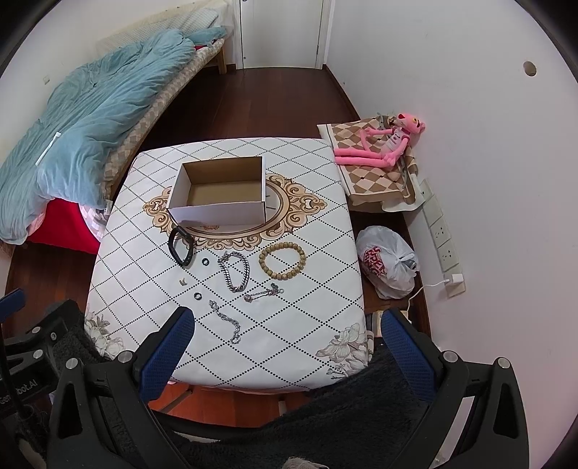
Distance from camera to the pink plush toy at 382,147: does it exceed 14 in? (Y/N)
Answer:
Y.
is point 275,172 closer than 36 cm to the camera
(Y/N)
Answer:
N.
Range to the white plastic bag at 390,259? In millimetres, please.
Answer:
About 703 mm.
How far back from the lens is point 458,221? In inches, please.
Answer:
About 21.9 in.
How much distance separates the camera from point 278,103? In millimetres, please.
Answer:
About 1445 mm.
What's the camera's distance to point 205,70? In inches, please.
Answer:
About 69.2 in.
